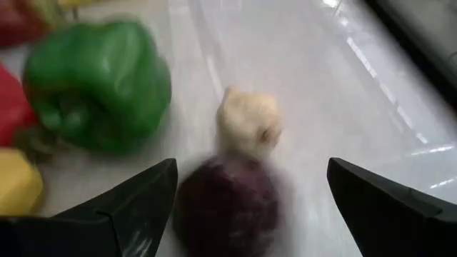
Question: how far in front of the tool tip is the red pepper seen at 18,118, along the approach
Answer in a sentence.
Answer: The remaining forward travel before the fingers are even with the red pepper seen at 18,118 is 3.9 centimeters.

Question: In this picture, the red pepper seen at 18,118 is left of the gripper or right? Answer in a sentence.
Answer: To reach the red pepper seen at 18,118, the hand has to go left.

